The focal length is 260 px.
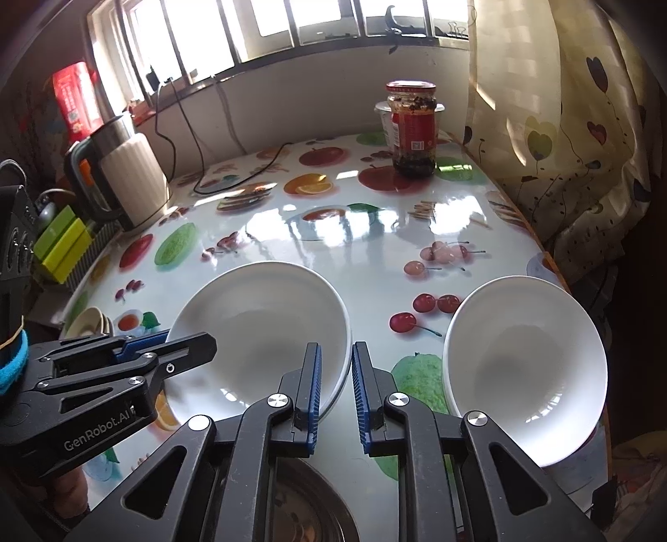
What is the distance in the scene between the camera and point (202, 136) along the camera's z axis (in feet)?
1.672

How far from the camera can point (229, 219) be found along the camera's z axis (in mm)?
340

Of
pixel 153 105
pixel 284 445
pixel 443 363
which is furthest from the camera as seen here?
pixel 153 105

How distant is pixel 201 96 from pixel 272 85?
18.1 cm

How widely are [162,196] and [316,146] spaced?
13.12 inches

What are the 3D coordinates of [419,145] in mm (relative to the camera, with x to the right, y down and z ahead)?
(114, -181, 290)

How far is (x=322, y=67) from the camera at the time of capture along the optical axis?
392 mm

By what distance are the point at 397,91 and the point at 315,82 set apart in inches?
11.13

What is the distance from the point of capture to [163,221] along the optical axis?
1.316ft

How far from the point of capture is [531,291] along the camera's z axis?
0.124 m

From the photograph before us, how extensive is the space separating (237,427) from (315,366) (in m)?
0.045

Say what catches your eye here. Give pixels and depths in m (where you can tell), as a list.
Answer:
- steel bowl (309, 509)
- curtain (562, 145)
- red-lidded jar (412, 124): 0.269 m
- cream kettle (129, 179): 0.332 m
- deeper white bowl (525, 375): 0.127 m
- wide white bowl (259, 325): 0.162 m

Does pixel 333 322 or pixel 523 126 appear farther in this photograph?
pixel 523 126

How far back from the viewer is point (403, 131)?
28.1 cm

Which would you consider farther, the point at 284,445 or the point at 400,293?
the point at 400,293

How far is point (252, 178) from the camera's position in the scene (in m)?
0.422

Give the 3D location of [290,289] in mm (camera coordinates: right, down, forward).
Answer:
(-26, 4, 155)

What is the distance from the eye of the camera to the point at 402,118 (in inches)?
10.58
